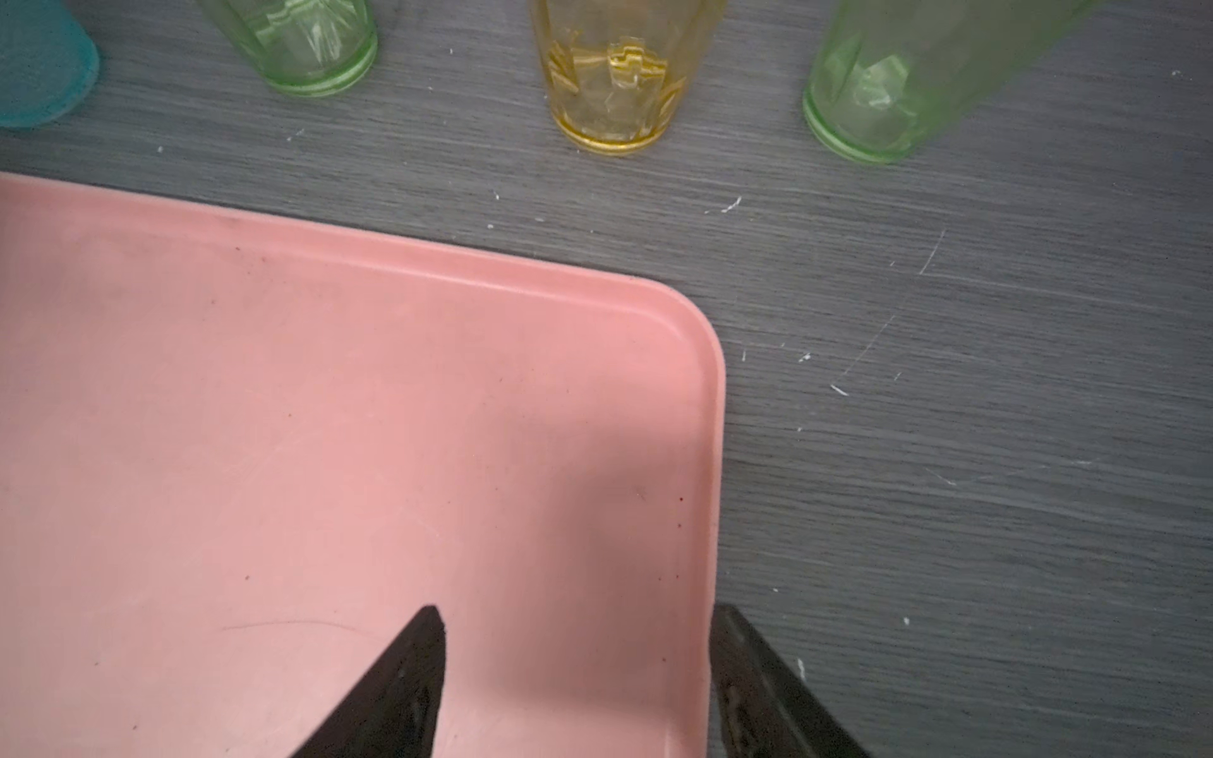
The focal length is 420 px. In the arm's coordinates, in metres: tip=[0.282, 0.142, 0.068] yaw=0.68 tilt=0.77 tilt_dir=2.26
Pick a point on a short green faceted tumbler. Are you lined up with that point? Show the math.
Short green faceted tumbler: at (911, 59)
Spot straight below the gripper: (580, 586)
Offset right in the image ≈ 0.123 m
Offset up in the image ≈ 0.170 m
Image right, in the arm's axes = (cos(yaw), sin(yaw)) = (cos(0.68), sin(0.68)) = (0.778, 0.629)
Image up, in the arm's axes = (-sin(yaw), cos(yaw)) = (-0.629, 0.778)
Move = offset right × image right + offset up × image up = 0.123 × (0.778, 0.629) + 0.170 × (-0.629, 0.778) = (-0.011, 0.210) m
Goal = tip + move = (0.282, 0.142) + (-0.011, 0.210) = (0.271, 0.352) m
Distance to move = √((-0.011)² + 0.210²) = 0.210 m
Lined up (within 0.02 m)? 0.210 ≥ 0.02, so no
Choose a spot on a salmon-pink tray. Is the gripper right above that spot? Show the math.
Salmon-pink tray: at (326, 427)
Spot straight below the gripper: (580, 586)
Offset right in the image ≈ -0.094 m
Offset up in the image ≈ 0.052 m
Image right, in the arm's axes = (cos(yaw), sin(yaw)) = (cos(0.68), sin(0.68)) = (0.778, 0.629)
Image up, in the arm's axes = (-sin(yaw), cos(yaw)) = (-0.629, 0.778)
Move = offset right × image right + offset up × image up = -0.094 × (0.778, 0.629) + 0.052 × (-0.629, 0.778) = (-0.106, -0.019) m
Goal = tip + move = (0.282, 0.142) + (-0.106, -0.019) = (0.176, 0.123) m
Distance to move = √((-0.106)² + (-0.019)²) = 0.108 m
Lined up (within 0.02 m)? 0.108 ≥ 0.02, so no
